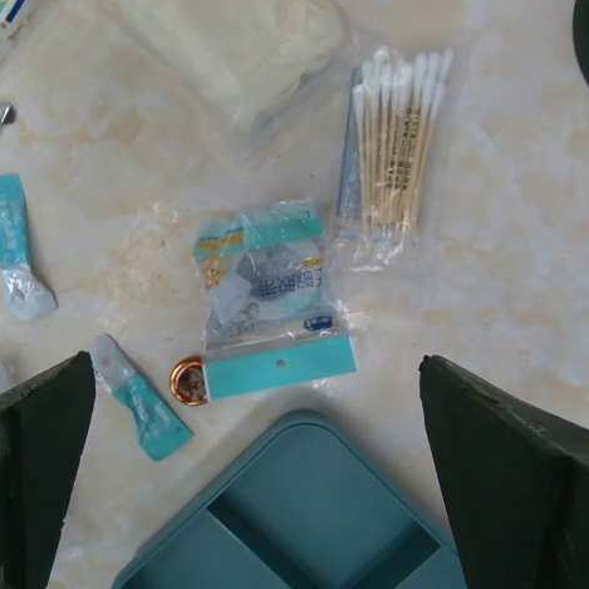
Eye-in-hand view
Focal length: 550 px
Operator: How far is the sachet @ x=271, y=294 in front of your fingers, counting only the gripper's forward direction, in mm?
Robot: About 95 mm
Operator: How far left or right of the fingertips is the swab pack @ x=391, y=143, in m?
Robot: 0.065 m to the right
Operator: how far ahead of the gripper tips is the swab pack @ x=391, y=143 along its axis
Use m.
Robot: About 0.151 m
